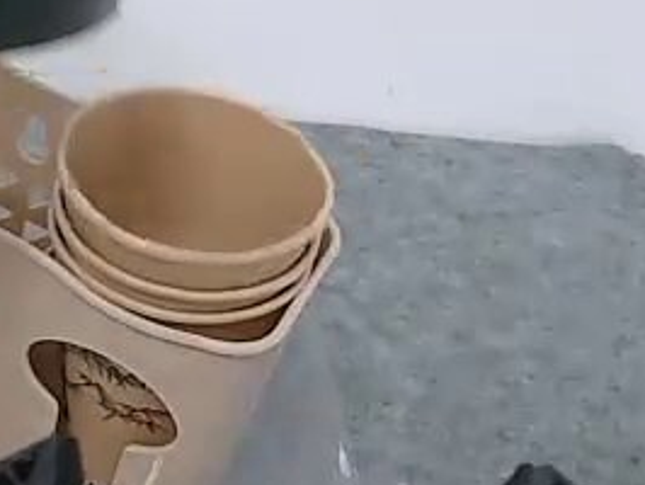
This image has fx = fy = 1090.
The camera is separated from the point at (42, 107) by 34.5 centimetres.
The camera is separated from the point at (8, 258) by 28.3 centimetres.
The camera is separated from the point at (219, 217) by 32.9 centimetres.
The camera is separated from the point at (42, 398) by 31.3 centimetres.
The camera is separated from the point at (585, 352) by 58.6 centimetres.
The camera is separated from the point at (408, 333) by 55.4 centimetres.
